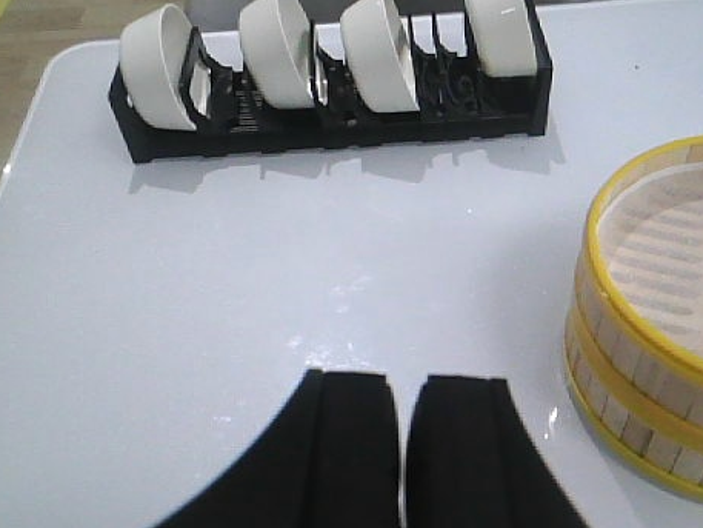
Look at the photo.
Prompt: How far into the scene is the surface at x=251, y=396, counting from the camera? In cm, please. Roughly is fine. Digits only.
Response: 56

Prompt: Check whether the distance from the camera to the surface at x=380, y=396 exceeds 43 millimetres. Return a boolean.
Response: True

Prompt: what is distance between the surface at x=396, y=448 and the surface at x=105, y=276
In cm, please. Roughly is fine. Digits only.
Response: 60

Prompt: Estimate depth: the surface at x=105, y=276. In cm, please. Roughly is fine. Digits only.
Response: 65

